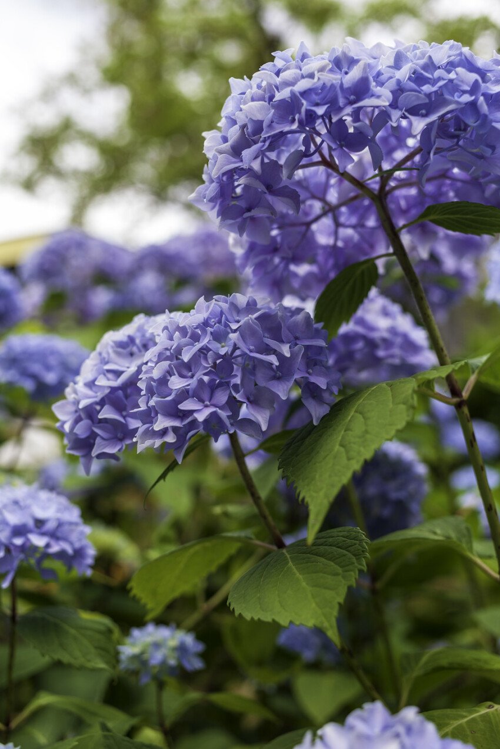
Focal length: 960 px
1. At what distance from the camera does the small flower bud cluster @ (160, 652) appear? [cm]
Approx. 76.1 cm
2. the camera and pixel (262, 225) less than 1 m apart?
Yes
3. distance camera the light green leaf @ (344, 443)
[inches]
Approx. 21.2 in
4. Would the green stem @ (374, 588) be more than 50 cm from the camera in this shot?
Yes
